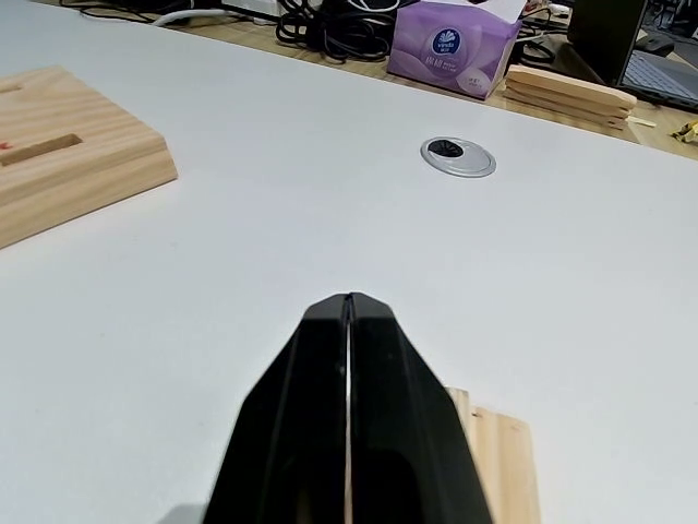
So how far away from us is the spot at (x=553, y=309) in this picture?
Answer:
16.3 centimetres
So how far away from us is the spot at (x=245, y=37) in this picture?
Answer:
41.7 centimetres
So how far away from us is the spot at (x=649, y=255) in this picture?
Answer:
20.0 centimetres
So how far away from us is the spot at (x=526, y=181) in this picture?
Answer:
24.3 centimetres
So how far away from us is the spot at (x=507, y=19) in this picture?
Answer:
34.3 centimetres
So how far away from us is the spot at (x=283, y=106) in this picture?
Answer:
27.6 centimetres
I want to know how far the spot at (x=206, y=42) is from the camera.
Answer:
36.0 centimetres
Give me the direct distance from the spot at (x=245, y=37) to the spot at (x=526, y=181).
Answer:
39.0 centimetres
